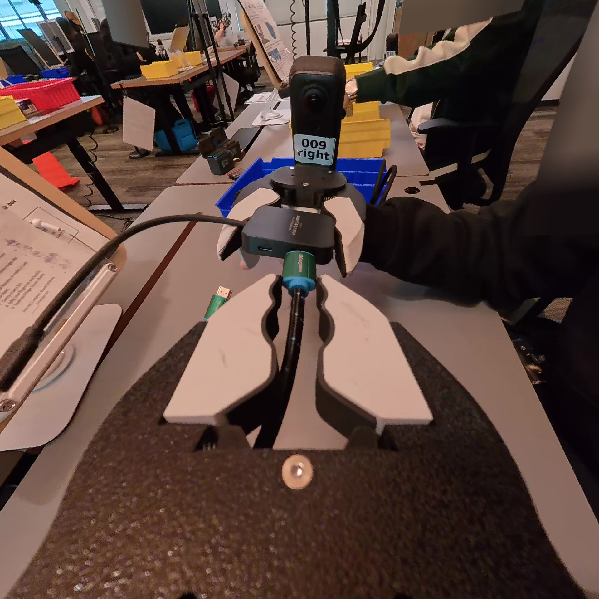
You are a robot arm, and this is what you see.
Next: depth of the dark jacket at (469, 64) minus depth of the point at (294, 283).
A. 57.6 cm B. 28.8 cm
A
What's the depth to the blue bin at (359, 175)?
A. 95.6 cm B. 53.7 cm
B
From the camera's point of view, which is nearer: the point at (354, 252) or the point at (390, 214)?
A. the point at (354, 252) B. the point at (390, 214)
A
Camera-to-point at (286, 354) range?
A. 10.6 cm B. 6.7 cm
A
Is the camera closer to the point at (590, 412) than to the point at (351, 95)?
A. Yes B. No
A
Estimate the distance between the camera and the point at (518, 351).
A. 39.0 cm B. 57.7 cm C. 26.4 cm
A
